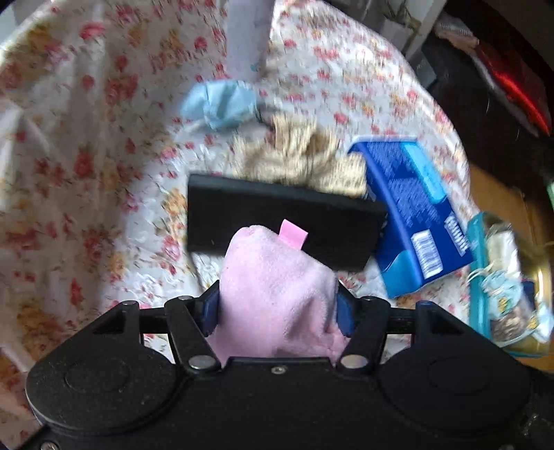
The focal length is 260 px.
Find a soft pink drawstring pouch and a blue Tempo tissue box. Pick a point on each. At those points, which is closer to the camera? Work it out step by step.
Soft pink drawstring pouch: pixel (274, 291), depth ≈ 11.6 cm
Blue Tempo tissue box: pixel (416, 218), depth ≈ 20.0 cm
Compare the depths: 11.6 < 20.0
Closer to the camera: soft pink drawstring pouch
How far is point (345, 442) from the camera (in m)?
0.036
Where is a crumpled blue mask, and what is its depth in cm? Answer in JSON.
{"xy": [222, 104], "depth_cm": 24.3}
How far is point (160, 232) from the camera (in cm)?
21.7
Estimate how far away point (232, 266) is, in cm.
12.9
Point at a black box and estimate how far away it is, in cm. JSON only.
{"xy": [254, 205], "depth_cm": 18.7}
